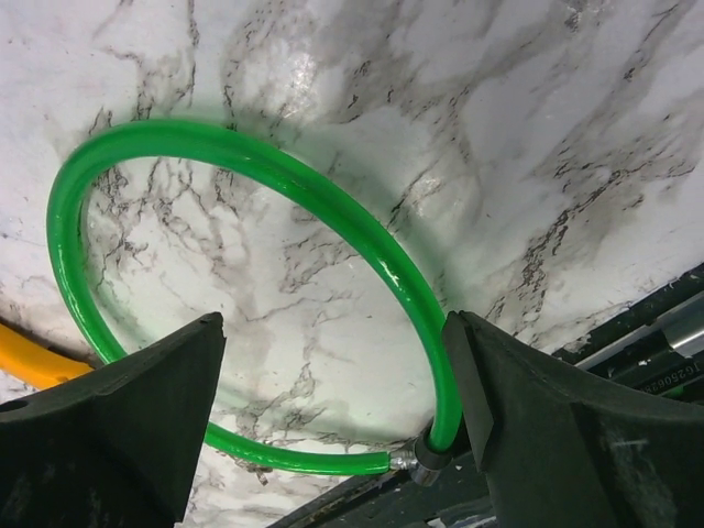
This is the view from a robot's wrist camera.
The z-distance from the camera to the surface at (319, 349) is 0.221 m.
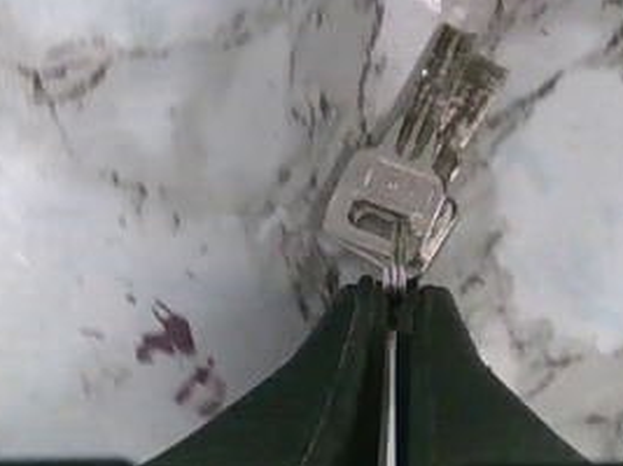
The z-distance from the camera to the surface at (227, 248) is 0.157 m.
